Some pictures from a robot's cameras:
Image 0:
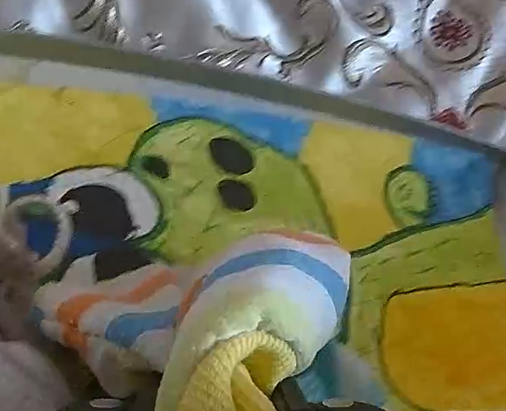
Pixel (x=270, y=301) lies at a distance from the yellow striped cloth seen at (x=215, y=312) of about 13 millimetres.
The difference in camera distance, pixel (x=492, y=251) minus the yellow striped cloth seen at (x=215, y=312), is 218 millimetres.
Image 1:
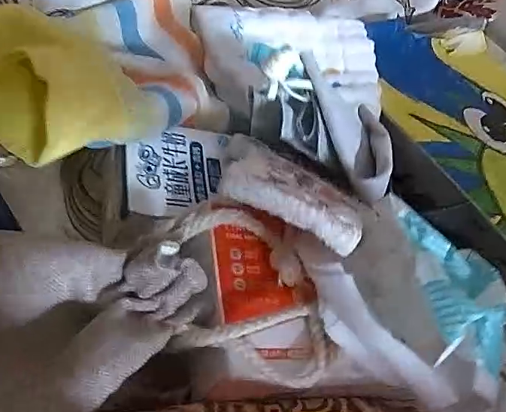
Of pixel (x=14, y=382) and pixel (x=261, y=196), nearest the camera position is pixel (x=14, y=382).
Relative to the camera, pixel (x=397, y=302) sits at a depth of 179 millimetres.
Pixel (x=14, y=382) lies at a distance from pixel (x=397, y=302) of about 128 millimetres.
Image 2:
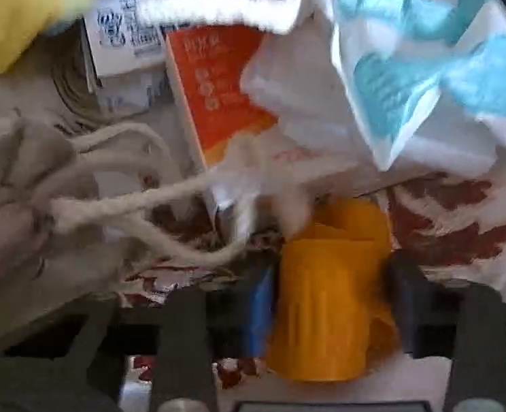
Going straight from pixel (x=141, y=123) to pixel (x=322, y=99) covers 96 millimetres.
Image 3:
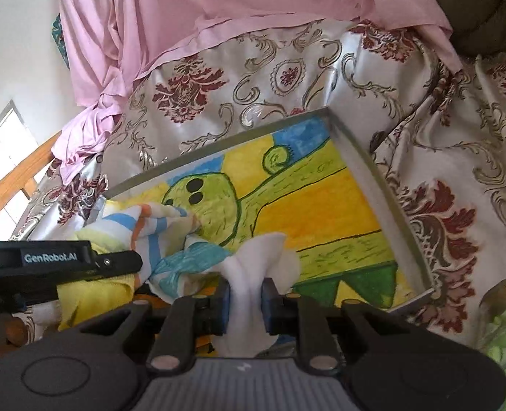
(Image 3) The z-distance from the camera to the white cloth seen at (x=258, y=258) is 146 millimetres.
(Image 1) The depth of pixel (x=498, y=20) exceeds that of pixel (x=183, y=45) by 235 millimetres.
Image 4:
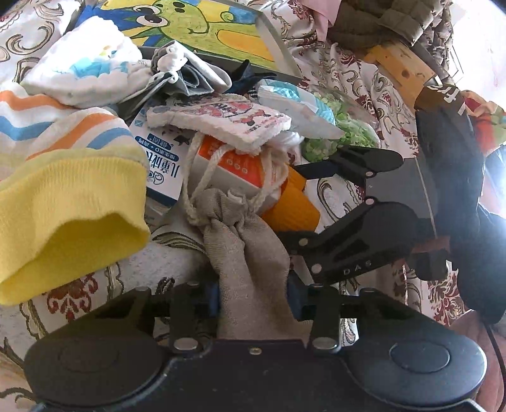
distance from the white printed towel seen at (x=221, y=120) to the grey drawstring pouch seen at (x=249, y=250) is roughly 81 millimetres
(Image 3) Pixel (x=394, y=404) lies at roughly 35 millimetres from the camera.
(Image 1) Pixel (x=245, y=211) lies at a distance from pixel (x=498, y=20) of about 479 millimetres.
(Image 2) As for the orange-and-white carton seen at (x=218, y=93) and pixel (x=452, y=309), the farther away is the orange-and-white carton seen at (x=218, y=93).
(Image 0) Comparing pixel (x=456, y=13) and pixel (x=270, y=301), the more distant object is pixel (x=456, y=13).
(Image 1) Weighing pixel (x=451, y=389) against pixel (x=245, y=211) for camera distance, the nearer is pixel (x=451, y=389).
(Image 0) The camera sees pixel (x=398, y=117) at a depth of 333 millimetres.
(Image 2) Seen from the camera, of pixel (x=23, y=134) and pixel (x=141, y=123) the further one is pixel (x=141, y=123).
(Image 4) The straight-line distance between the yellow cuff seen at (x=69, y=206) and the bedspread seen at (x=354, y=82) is 606 millimetres.
